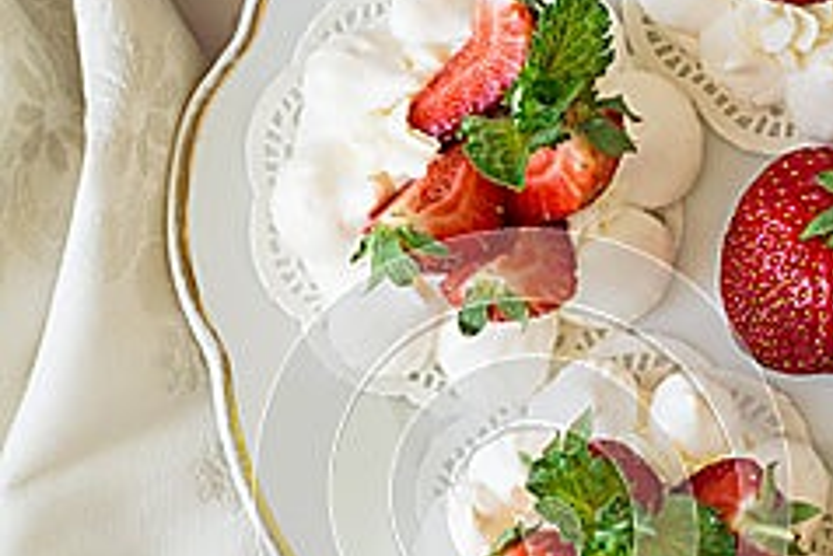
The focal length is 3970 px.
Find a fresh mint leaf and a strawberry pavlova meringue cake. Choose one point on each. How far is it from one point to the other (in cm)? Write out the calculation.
Fresh mint leaf: at (554, 89), depth ≈ 70.8 cm
Strawberry pavlova meringue cake: at (470, 169), depth ≈ 72.1 cm
Offset in the image plane ≈ 2.0 cm
Depth offset = 72.1 - 70.8 = 1.3 cm
Total distance = sqrt(offset in the image plane^2 + depth offset^2) = sqrt(2.0^2 + 1.3^2) = 2.4 cm
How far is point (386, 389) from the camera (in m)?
0.744
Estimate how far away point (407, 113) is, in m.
0.728
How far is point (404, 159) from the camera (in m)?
0.728
